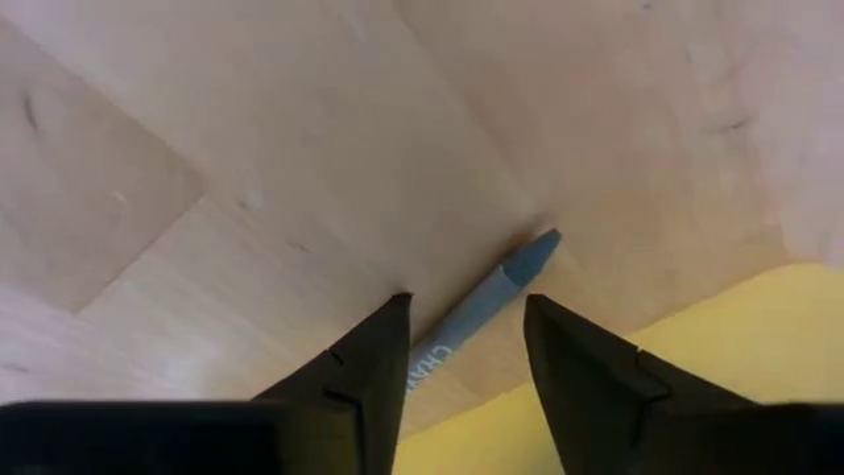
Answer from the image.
> Move the end effector until it points at the grey-blue crayon — how far in each direction, sideways and vertical, in centimeters? Just the number. Count right and down as positive.
(0.6, -1.0)
> Along the viewing direction, how far away is the grey-blue crayon, in centimeters? Just the number.
10.0
